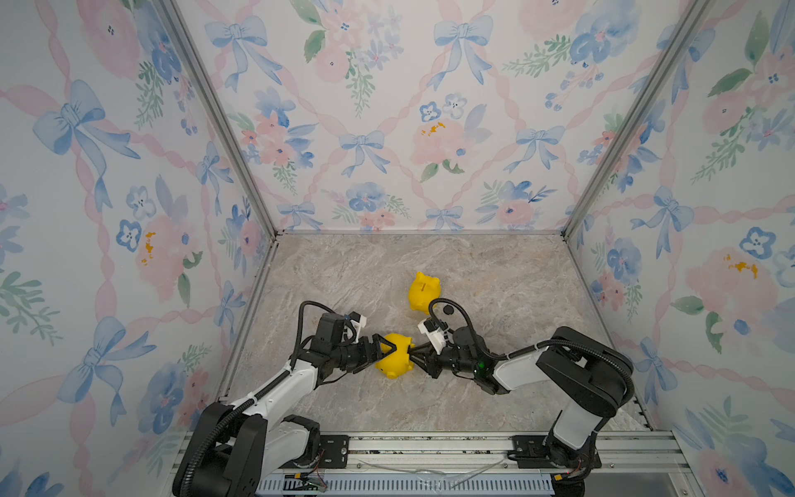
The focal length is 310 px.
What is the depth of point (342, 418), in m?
0.812
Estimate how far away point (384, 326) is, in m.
0.977
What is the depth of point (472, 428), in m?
0.796
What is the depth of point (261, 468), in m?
0.455
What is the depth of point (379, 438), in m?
0.788
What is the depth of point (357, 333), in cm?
79.0
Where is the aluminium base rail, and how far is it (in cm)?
(409, 458), 75.2 cm
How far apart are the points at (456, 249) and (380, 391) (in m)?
0.592
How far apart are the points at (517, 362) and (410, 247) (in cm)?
66.1
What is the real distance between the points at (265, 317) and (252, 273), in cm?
23.5
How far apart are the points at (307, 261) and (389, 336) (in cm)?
46.7
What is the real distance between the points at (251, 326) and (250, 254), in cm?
27.2
